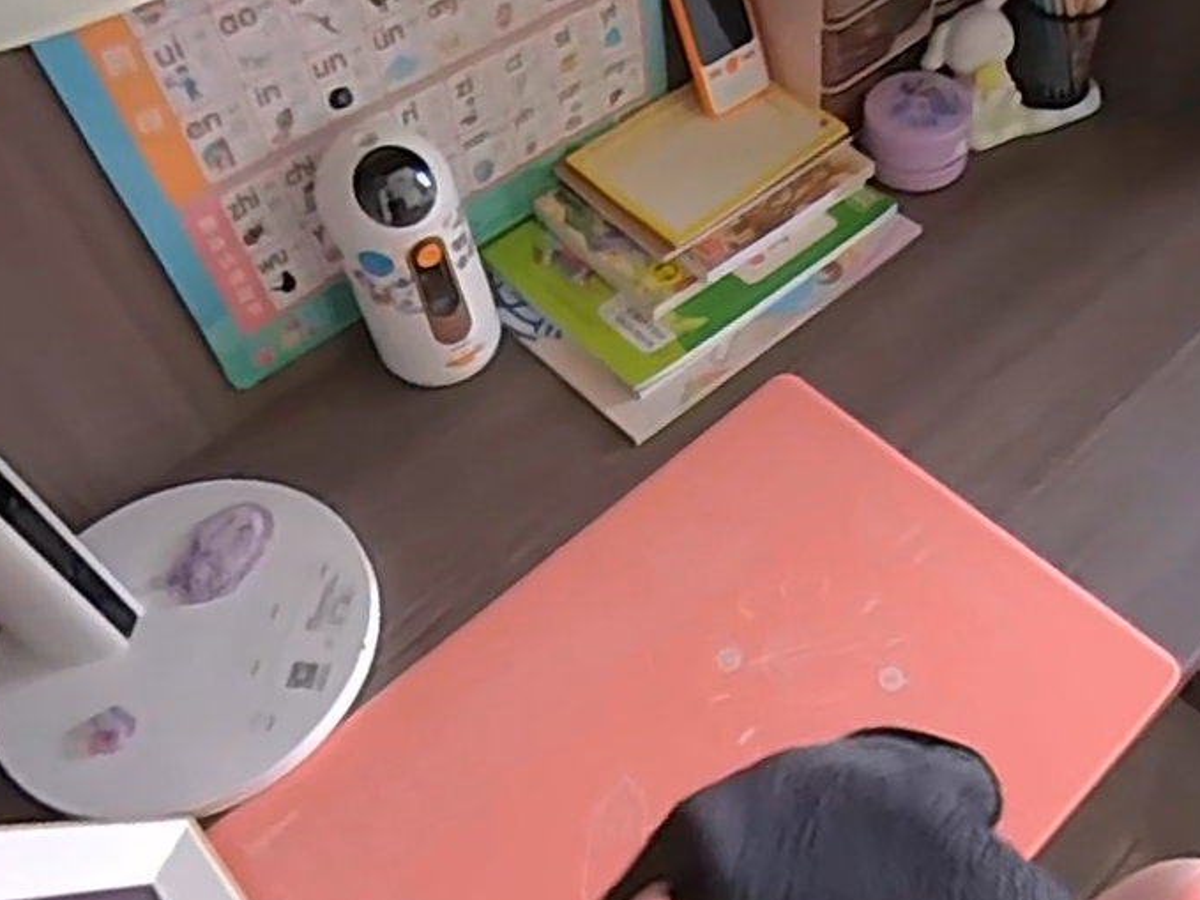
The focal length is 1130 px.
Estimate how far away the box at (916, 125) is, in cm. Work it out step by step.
Edges: (916, 69), (916, 195)
Actual size ≈ 9.8 cm
Size in pixels = 195 − 69 = 126 px
Depth = focal length × actual size / size in pixels = 1130 × 9.8 / 126 = 87.9 cm
